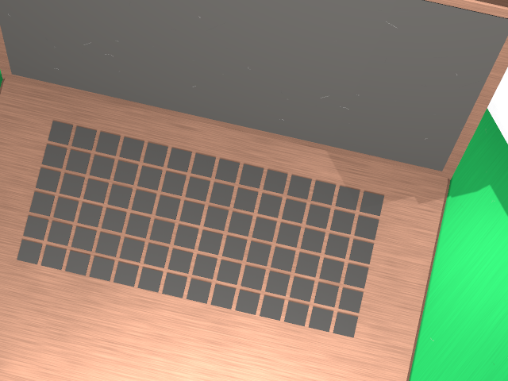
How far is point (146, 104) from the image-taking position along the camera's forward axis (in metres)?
0.86

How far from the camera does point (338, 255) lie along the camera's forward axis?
2.805ft

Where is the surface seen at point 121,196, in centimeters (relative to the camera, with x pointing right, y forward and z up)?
(-10.2, 86.2, -0.5)

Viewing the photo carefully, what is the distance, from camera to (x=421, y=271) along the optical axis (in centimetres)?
85.4

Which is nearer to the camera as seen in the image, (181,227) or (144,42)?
(144,42)

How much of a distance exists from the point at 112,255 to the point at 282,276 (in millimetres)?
131

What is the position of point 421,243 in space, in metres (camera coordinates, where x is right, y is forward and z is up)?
(0.128, 0.857, -0.040)

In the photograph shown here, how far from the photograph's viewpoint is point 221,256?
856mm

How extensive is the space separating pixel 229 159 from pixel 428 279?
17.8 cm

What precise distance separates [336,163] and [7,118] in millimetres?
258

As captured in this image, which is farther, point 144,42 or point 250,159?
point 250,159

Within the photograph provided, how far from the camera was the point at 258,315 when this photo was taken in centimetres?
85.0

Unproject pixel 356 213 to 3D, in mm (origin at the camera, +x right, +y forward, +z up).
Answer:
(79, 860, -17)

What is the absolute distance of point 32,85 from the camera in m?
0.88

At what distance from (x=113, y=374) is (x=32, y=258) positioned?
108 mm

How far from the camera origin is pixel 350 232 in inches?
33.75

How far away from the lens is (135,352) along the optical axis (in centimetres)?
84.6

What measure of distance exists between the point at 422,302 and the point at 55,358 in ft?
0.92

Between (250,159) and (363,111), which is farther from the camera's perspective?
(250,159)

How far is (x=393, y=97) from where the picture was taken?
0.78 m

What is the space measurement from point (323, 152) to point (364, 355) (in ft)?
0.52
